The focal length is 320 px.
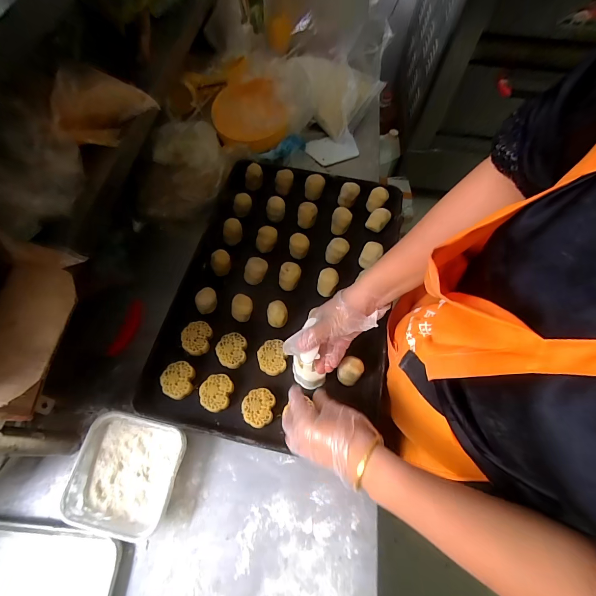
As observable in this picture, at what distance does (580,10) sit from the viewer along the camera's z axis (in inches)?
40.96

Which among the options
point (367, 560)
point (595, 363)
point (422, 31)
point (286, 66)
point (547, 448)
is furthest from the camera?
point (422, 31)

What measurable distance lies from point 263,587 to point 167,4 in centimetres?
125.3

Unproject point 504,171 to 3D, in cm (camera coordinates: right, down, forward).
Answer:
(22.0, -13.5, 34.4)

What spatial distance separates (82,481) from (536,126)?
75.8 centimetres

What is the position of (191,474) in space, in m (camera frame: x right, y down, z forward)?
(-0.181, 0.300, 0.548)

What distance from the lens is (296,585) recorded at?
49.0 cm

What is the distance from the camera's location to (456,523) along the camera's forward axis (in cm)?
31.4

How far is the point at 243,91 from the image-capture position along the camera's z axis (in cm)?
80.3

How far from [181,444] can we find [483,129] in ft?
5.852

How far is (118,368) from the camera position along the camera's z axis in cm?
62.5

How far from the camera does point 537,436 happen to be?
212mm

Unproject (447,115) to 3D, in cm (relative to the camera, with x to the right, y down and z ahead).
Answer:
(67.2, -82.2, 145.7)

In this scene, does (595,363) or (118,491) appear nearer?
(595,363)

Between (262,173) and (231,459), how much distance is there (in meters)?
0.594

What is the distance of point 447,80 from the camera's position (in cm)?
135.0

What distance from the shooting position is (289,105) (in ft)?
2.690

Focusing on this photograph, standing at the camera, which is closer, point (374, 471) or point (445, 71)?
point (374, 471)

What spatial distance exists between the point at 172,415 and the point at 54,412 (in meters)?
0.247

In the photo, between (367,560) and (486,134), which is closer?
(367,560)

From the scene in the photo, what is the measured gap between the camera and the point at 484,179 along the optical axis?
367 millimetres

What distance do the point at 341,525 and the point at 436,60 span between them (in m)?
1.650

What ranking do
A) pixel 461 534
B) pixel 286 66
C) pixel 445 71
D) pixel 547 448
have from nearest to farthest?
1. pixel 547 448
2. pixel 461 534
3. pixel 286 66
4. pixel 445 71
